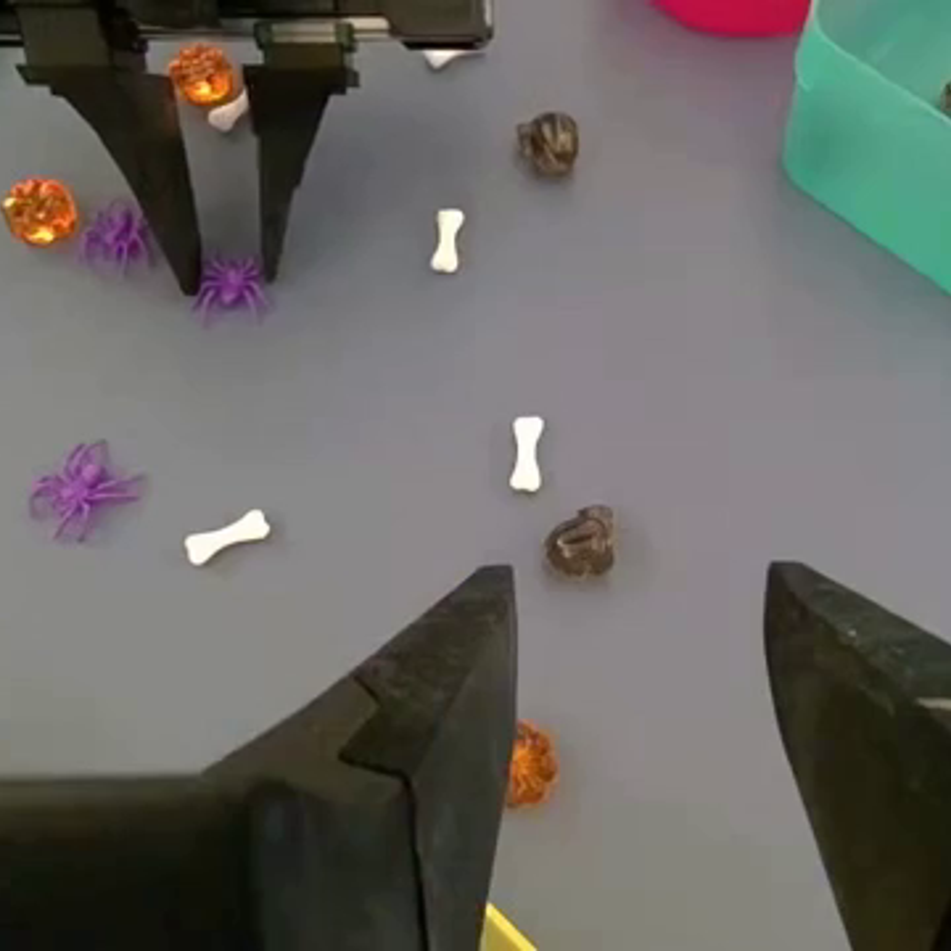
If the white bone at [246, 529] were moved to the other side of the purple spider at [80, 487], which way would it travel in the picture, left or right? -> left
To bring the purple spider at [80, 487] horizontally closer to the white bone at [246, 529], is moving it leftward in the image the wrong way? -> yes
